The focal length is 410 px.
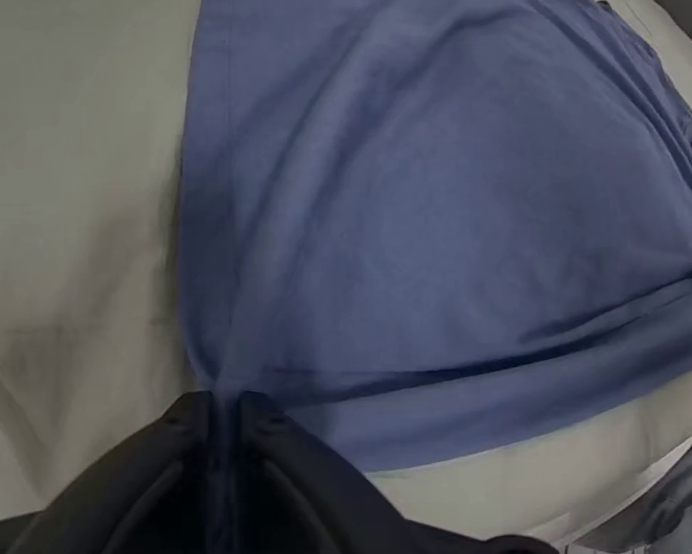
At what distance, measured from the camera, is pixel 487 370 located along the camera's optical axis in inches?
7.09

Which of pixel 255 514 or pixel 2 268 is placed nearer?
pixel 255 514

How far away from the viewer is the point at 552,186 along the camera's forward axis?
0.23 m

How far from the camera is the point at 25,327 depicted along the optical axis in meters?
0.11

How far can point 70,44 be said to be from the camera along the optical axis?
0.15m

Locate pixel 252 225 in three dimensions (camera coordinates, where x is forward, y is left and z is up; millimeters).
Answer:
(156, 36, 20)

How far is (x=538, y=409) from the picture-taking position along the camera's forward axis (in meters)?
0.18

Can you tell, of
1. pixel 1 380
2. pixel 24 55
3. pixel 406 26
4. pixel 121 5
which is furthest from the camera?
pixel 406 26

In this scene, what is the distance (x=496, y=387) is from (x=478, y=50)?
0.747 feet

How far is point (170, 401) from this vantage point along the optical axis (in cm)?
12.1

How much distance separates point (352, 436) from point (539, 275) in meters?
0.13

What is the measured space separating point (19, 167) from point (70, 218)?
1.44 inches

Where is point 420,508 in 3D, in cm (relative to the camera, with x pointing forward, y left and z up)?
(14.7, -3.4, -9.0)

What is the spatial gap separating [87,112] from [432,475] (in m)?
0.21

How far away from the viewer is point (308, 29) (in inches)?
8.54

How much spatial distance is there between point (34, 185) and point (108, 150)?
35mm

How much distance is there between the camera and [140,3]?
0.578 ft

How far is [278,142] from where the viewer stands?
0.17m

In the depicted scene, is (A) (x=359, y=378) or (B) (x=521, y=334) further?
(B) (x=521, y=334)

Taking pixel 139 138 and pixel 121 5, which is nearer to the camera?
pixel 139 138

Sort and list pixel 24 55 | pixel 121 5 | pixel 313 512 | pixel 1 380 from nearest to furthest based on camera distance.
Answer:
pixel 313 512 < pixel 1 380 < pixel 24 55 < pixel 121 5

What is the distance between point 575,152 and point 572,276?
0.323ft

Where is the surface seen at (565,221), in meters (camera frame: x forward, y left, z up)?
(0.226, -0.133, 0.028)
